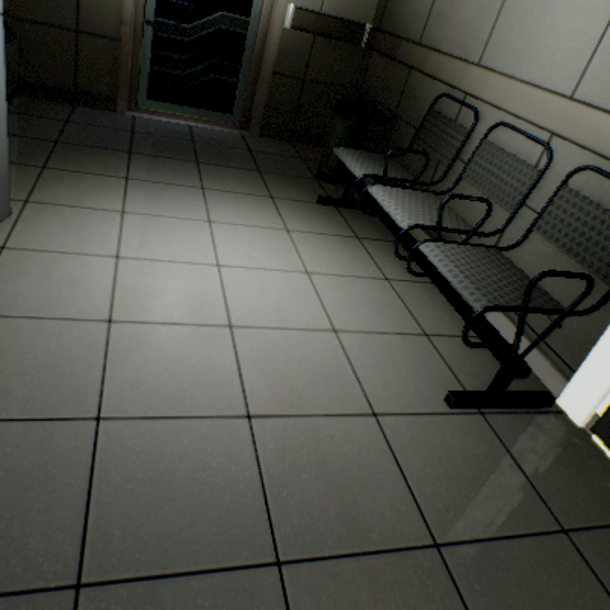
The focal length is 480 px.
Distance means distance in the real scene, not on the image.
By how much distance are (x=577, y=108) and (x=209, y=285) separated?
1908 mm

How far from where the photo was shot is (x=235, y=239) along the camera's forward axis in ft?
9.14

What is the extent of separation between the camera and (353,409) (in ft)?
6.31

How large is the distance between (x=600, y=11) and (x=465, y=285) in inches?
57.0

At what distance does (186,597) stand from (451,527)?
838 millimetres

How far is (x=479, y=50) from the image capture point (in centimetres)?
291

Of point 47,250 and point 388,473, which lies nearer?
point 388,473

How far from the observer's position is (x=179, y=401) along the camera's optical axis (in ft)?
5.65

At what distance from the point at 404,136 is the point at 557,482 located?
2640 mm

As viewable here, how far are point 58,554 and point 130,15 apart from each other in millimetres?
3987

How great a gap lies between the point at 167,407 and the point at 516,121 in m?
2.32

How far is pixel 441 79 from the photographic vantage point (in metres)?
3.19

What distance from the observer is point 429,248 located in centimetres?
224

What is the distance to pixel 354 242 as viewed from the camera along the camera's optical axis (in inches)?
125

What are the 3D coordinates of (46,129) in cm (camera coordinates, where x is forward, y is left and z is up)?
(342, 193, 132)

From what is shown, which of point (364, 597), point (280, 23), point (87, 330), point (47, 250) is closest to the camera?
point (364, 597)

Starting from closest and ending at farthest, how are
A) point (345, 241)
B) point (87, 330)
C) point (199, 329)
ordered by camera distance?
point (87, 330), point (199, 329), point (345, 241)

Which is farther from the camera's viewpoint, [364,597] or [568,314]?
[568,314]

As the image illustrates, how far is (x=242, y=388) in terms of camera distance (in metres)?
1.86

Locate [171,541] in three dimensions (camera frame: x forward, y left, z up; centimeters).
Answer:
(134, 36, -62)

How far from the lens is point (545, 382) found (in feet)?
7.87

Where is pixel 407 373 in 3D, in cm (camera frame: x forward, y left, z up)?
(220, -45, -29)
